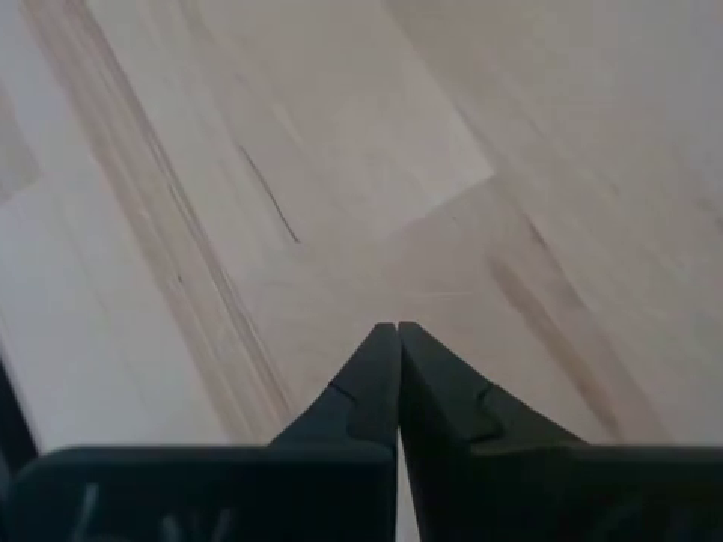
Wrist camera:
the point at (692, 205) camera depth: 14.6 cm.
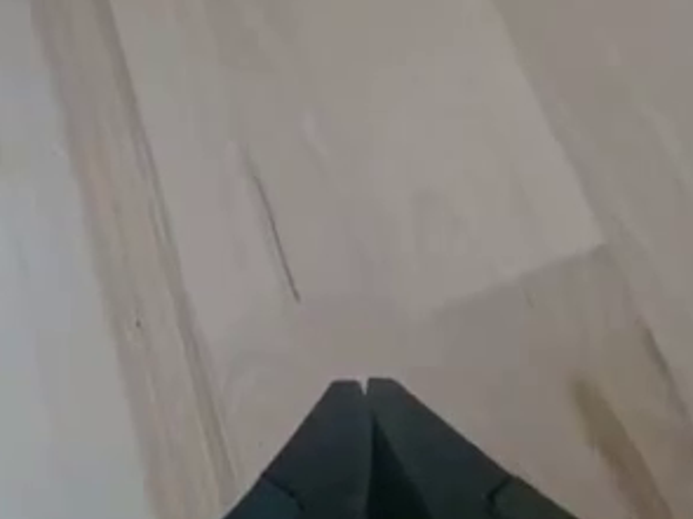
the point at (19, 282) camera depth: 20.7 cm.
